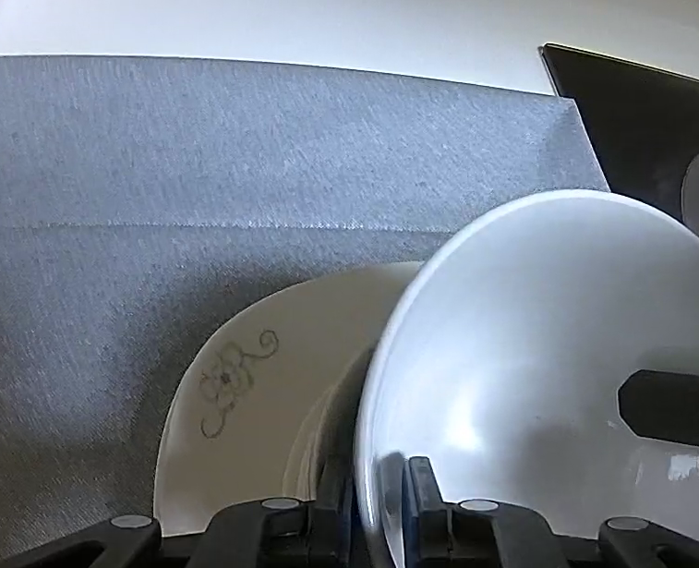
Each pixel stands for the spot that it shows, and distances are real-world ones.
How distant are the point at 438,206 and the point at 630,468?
7.30 inches

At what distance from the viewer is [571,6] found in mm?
481

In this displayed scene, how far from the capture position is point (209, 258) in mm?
296

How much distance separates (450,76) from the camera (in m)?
0.404

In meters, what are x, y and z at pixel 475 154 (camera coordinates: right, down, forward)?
(0.066, -0.069, 0.362)

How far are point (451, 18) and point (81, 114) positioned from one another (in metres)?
0.247

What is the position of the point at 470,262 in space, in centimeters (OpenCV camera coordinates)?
(2.6, -0.5, 15.2)

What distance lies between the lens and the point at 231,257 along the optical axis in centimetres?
29.8

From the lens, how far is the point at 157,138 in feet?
1.050

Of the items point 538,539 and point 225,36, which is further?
point 225,36

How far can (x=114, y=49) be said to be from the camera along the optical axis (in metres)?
0.352

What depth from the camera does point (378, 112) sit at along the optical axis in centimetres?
36.0

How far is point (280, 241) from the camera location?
308mm

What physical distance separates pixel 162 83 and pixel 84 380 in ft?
0.526

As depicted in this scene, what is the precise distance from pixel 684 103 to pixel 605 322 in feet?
1.185

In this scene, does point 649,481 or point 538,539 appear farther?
point 649,481

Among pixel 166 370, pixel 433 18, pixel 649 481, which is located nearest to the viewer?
pixel 649 481
